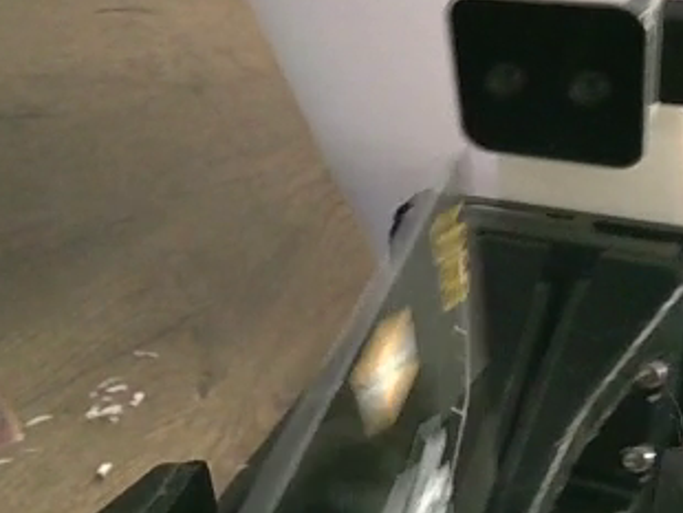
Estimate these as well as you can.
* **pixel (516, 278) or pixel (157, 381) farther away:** pixel (157, 381)
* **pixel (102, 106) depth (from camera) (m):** 0.46
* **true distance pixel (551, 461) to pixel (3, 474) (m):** 0.23
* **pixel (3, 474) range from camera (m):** 0.31
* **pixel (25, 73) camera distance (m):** 0.41
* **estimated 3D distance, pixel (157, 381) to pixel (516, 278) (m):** 0.26
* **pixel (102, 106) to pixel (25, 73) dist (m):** 0.05
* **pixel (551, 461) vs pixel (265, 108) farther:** pixel (265, 108)
